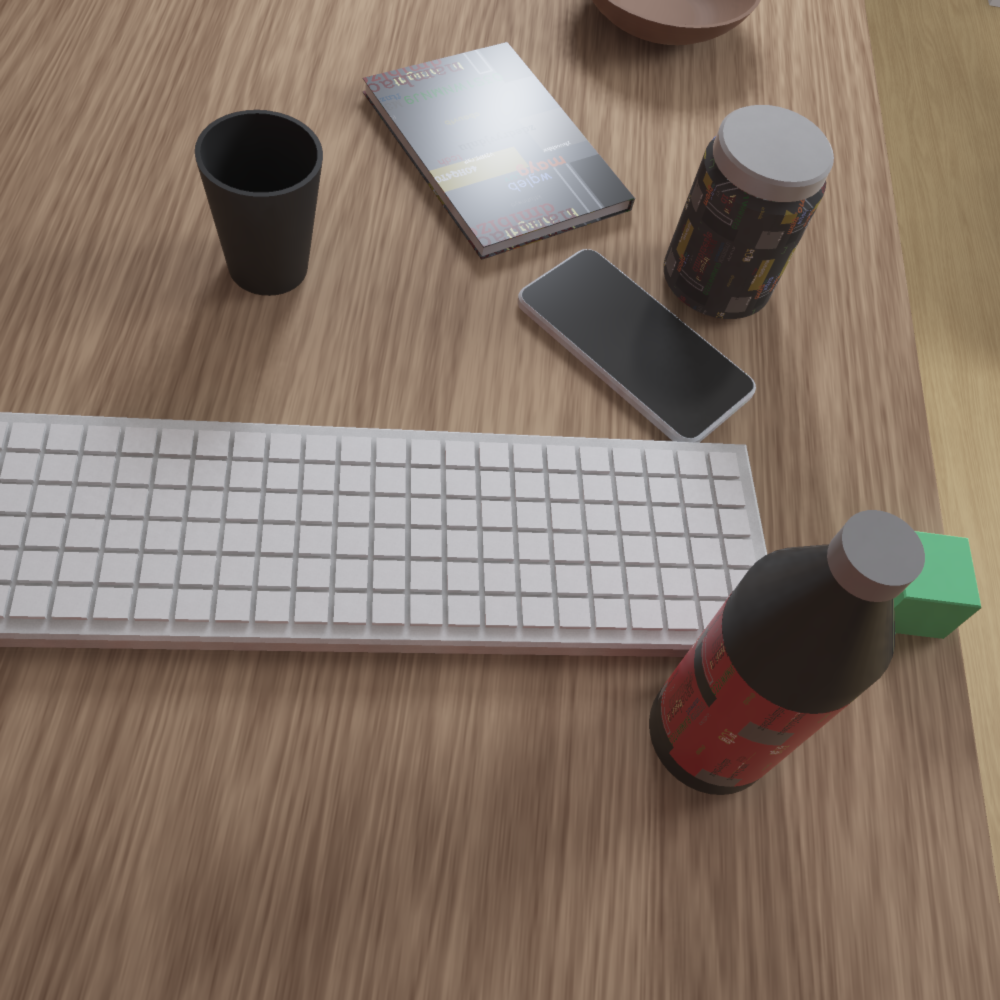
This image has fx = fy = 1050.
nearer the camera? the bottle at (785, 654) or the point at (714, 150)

the bottle at (785, 654)

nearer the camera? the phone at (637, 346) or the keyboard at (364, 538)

the keyboard

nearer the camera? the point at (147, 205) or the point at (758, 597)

the point at (758, 597)

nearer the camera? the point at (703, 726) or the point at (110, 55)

the point at (703, 726)

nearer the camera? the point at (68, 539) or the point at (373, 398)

the point at (68, 539)

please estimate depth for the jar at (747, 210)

59.8 cm

